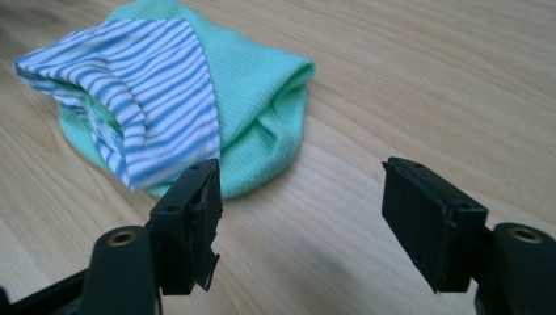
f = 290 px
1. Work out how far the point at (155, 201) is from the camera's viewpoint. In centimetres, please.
approx. 15.0 cm
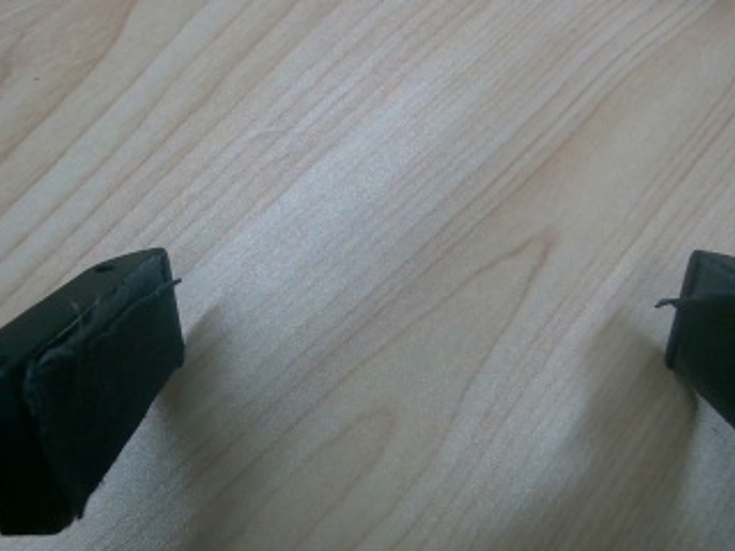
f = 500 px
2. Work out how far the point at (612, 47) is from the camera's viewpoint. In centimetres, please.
approx. 12.4 cm
